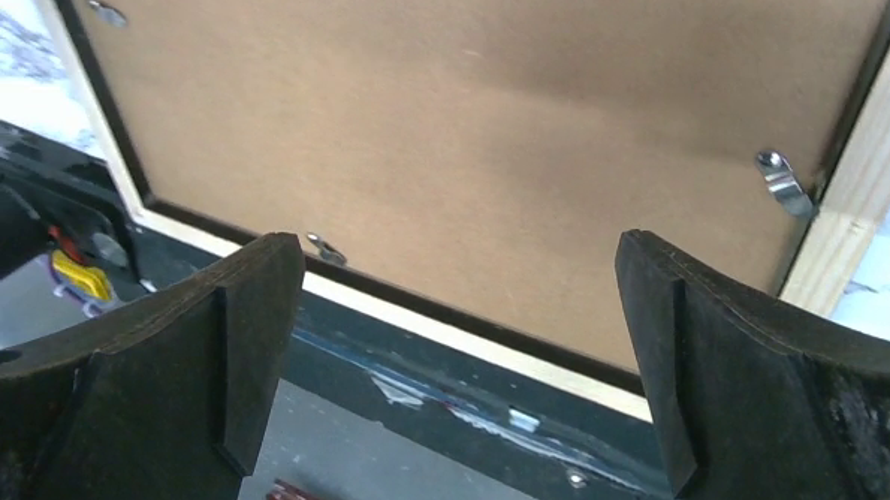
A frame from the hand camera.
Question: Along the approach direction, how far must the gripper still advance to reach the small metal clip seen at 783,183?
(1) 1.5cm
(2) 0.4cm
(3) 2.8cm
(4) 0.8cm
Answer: 3

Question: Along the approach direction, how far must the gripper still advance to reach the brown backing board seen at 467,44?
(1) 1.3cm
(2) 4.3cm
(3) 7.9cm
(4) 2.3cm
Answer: 3

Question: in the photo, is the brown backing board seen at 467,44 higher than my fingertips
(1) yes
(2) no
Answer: 1

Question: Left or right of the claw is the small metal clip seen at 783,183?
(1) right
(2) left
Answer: 1

